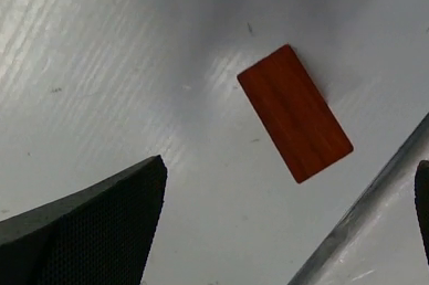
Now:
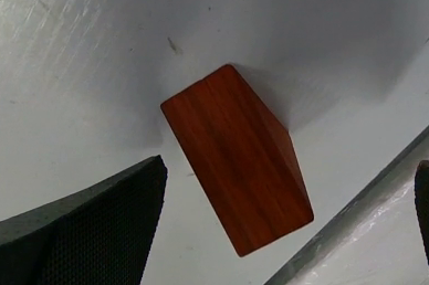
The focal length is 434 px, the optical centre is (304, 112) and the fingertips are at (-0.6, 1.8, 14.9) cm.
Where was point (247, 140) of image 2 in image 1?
[302, 95]
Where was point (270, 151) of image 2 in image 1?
[319, 103]
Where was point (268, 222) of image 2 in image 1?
[318, 155]
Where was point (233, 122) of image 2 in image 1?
[291, 84]
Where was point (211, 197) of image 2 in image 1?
[276, 140]
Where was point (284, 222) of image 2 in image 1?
[331, 153]
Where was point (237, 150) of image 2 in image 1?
[295, 103]
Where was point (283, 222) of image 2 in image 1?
[330, 153]
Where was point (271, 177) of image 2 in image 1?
[320, 120]
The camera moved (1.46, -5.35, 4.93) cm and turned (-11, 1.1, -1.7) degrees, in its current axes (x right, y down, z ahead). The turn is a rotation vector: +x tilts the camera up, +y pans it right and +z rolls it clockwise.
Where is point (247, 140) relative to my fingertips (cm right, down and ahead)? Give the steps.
Same point in image 1: (302, 95)
Lens distortion: small
Without the rotation = (302, 95) rotated by (11, -1.1, 1.7) degrees = (295, 10)
Shift in y = 10 - 140 = -130 px
Pixels from centre = 10 - 112 = -102 px
Depth = (focal length * move down - pixels from centre * move ahead) / shift = (434 * (-5.35) - (-102) * 4.93) / (-130) = (-2321.9 - (-502.86)) / (-130) = -1819.04 / (-130) = 14.0 cm
Right of the camera = (x - centre x) * depth / focal length = (247 - 304) * 14.0 / 434 = -1.8 cm
Down from the camera = (y - centre y) * depth / focal length = (140 - 112) * 14.0 / 434 = 0.9 cm
From the fingertips = (right, down, depth) - fingertips = (-1.8, 0.9, 14.0) - (-0.6, 1.8, 14.9) = (-1.2, -0.9, -0.9) cm
Would closing now pinch that exact spot? maybe
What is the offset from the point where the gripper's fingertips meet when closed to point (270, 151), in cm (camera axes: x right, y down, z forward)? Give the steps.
Same point in image 1: (319, 103)
Lens distortion: small
Without the rotation = (319, 103) rotated by (11, -1.1, 1.7) degrees = (312, 19)
Shift in y = 19 - 151 = -132 px
Pixels from centre = 19 - 112 = -93 px
Depth = (focal length * move down - pixels from centre * move ahead) / shift = (434 * (-5.35) - (-93) * 4.93) / (-132) = (-2321.9 - (-458.49)) / (-132) = -1863.41 / (-132) = 14.1 cm
Right of the camera = (x - centre x) * depth / focal length = (270 - 304) * 14.1 / 434 = -1.1 cm
Down from the camera = (y - centre y) * depth / focal length = (151 - 112) * 14.1 / 434 = 1.3 cm
From the fingertips = (right, down, depth) - fingertips = (-1.1, 1.3, 14.1) - (-0.6, 1.8, 14.9) = (-0.5, -0.5, -0.8) cm
Would closing now pinch that exact spot? yes
